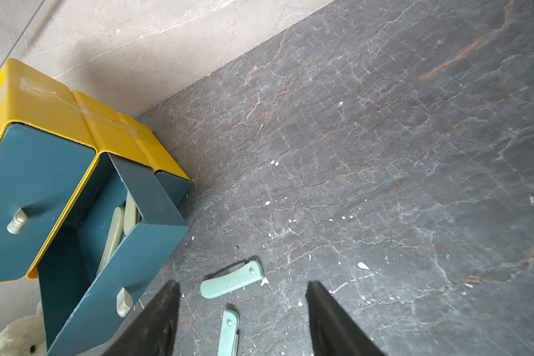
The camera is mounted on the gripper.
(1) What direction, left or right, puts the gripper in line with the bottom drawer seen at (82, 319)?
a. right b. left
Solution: b. left
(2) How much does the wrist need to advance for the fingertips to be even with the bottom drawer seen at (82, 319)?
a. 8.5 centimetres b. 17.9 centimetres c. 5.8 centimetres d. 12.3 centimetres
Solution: c. 5.8 centimetres
